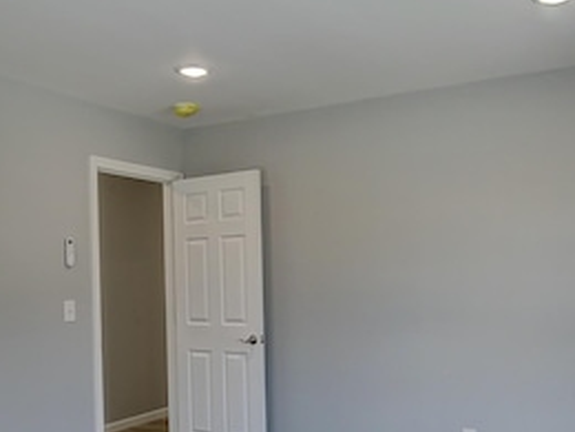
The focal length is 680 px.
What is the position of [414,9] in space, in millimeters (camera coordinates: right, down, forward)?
(536, -850, 2952)

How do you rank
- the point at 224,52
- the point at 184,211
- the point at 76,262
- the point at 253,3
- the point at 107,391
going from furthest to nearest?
the point at 107,391 → the point at 184,211 → the point at 76,262 → the point at 224,52 → the point at 253,3

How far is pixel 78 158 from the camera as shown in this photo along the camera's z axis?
4.12 m

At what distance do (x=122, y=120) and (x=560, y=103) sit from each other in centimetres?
265

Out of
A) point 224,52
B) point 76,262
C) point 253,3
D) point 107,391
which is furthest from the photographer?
point 107,391

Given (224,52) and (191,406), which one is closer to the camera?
(224,52)

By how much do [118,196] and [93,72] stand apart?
2.62 metres

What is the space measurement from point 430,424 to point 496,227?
1.24 meters

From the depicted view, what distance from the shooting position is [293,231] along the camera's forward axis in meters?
4.55

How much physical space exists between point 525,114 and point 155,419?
4.28 meters

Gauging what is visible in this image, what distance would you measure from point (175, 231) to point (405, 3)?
2.57m

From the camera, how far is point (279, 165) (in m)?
4.63

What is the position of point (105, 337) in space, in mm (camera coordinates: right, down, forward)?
(-1592, 1075, 5834)

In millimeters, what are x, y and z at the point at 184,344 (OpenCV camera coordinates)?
(-735, 929, 4775)

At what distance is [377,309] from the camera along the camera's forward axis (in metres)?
4.21

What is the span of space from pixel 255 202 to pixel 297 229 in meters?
0.33

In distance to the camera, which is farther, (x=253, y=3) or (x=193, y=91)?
(x=193, y=91)

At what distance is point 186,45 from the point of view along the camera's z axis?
3.30 m

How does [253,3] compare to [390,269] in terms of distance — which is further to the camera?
[390,269]

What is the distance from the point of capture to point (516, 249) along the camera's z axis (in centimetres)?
380

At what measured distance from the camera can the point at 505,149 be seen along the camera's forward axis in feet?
12.7

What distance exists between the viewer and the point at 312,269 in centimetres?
446

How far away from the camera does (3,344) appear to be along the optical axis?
3551 millimetres
